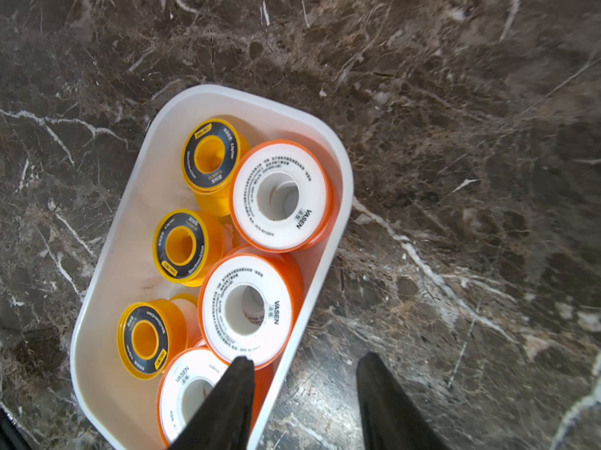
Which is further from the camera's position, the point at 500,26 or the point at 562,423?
the point at 500,26

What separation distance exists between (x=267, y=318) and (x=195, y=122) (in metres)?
0.16

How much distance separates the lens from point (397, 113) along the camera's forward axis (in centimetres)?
20.4

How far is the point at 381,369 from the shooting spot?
8.2 cm

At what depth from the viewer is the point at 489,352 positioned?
0.567ft

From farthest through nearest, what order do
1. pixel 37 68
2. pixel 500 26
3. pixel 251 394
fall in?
pixel 37 68
pixel 500 26
pixel 251 394

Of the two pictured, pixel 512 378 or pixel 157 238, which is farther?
pixel 157 238

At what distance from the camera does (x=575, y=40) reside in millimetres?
172

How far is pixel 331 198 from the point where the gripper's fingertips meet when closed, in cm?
10.0

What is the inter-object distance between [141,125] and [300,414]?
0.31 m

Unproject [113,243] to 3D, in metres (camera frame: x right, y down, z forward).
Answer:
(-0.144, 0.013, 0.197)

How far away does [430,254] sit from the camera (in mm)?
189

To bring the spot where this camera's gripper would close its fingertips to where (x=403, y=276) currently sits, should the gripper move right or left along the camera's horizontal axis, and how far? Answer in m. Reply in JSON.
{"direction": "right", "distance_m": 0.077}

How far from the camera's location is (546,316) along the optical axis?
16.5 cm

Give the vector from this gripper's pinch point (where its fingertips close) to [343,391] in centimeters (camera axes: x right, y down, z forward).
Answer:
(3.1, 7.2, 10.4)

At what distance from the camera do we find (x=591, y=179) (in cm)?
16.3

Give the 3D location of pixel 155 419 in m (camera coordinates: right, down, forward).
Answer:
(-0.108, 0.135, 0.190)

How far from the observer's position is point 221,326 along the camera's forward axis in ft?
0.58

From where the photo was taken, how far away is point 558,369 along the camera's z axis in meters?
0.16

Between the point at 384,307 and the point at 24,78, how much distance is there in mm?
539

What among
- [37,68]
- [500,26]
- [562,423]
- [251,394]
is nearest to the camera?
[251,394]

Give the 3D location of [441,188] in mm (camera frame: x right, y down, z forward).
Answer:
(108, -26, 190)

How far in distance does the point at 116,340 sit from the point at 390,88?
1.019ft

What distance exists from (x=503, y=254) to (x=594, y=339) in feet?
0.22

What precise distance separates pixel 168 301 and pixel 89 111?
256mm

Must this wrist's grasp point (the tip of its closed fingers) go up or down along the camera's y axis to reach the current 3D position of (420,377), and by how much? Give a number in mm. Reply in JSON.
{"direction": "down", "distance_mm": 55}

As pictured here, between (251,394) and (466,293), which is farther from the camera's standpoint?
(466,293)
